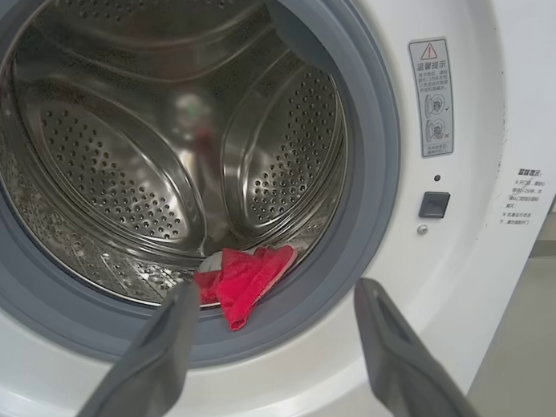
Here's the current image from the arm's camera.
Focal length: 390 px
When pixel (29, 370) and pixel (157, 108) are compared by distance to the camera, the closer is pixel (29, 370).
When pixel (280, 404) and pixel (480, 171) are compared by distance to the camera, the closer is pixel (480, 171).
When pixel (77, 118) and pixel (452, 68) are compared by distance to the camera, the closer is pixel (452, 68).
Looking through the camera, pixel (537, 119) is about twenty-seven centimetres away.
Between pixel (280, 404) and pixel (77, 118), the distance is forty-six centimetres.
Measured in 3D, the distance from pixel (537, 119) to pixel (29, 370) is forty-four centimetres.
